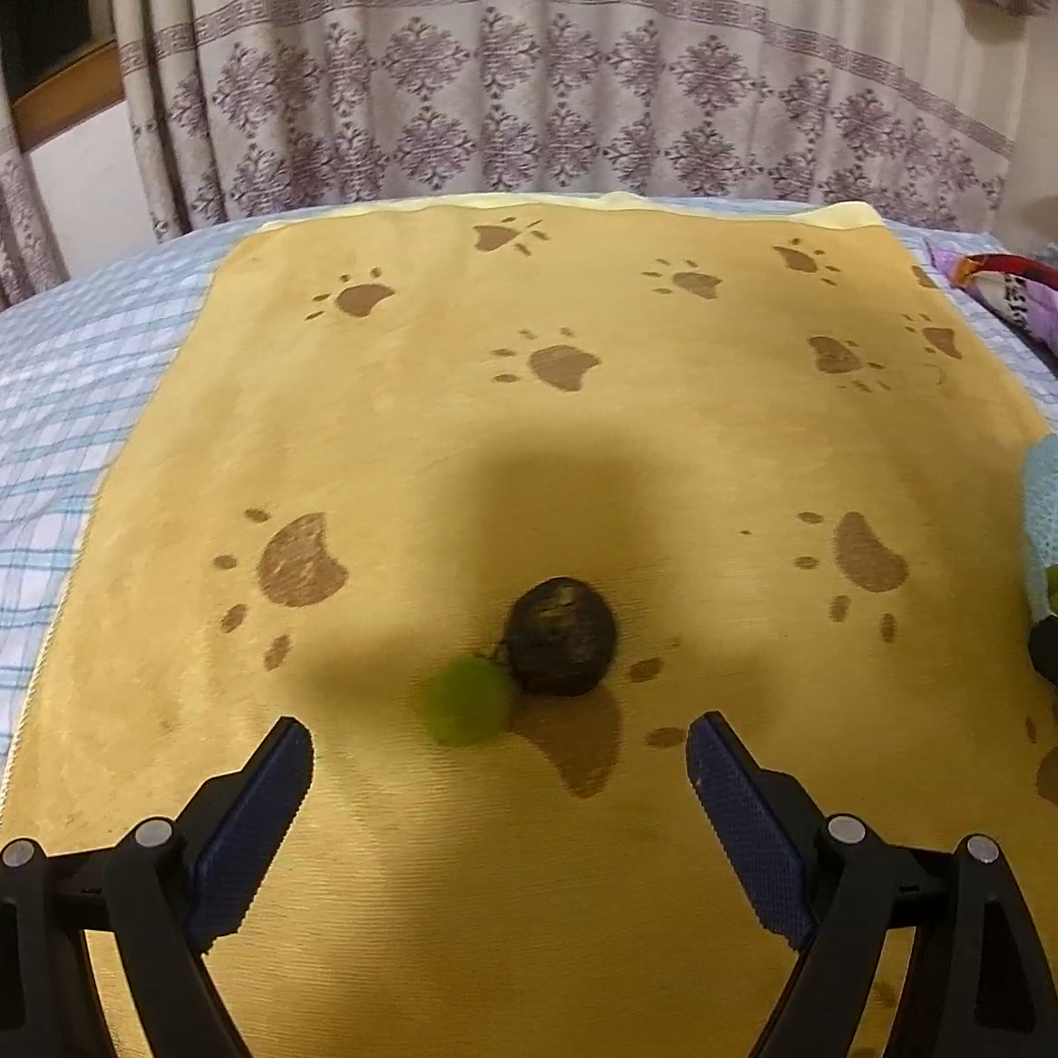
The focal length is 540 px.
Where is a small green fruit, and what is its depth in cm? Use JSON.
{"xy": [462, 701], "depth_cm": 16.3}
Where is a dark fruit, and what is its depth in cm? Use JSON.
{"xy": [561, 635], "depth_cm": 17.4}
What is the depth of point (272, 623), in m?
0.19
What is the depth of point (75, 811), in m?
0.14
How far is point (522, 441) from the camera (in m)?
0.24
